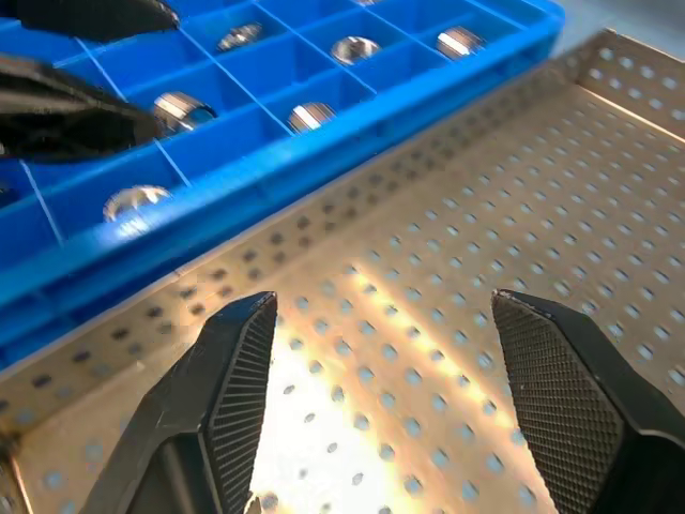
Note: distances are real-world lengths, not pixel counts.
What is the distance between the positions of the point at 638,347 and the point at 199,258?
0.224m

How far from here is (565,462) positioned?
7.1 centimetres

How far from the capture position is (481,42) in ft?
1.072

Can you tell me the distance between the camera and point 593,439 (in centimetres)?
6.4

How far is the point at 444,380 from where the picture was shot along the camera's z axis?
0.663ft

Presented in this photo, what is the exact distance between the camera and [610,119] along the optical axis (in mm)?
330

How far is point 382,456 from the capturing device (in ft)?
0.598

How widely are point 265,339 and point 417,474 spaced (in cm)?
12.4

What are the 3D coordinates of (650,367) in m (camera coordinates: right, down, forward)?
(0.155, 0.056, 0.207)

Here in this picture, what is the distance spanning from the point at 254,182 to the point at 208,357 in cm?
15.1

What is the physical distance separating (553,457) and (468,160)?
244mm

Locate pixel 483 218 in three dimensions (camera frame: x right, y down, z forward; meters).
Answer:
(0.091, -0.022, 0.262)

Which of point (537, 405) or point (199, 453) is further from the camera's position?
point (537, 405)

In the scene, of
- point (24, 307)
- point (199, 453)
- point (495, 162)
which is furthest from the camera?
point (495, 162)

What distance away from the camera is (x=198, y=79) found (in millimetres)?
287

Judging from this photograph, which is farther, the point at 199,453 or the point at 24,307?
the point at 24,307

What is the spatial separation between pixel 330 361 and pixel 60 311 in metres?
0.125

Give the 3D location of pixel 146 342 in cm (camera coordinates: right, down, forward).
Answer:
(-9.1, 4.2, 20.4)

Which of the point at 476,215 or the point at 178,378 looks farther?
the point at 476,215

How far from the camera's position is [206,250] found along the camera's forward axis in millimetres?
222

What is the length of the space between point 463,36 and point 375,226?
0.596ft

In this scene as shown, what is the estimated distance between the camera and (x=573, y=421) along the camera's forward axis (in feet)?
0.227

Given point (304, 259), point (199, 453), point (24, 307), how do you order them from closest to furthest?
1. point (199, 453)
2. point (24, 307)
3. point (304, 259)
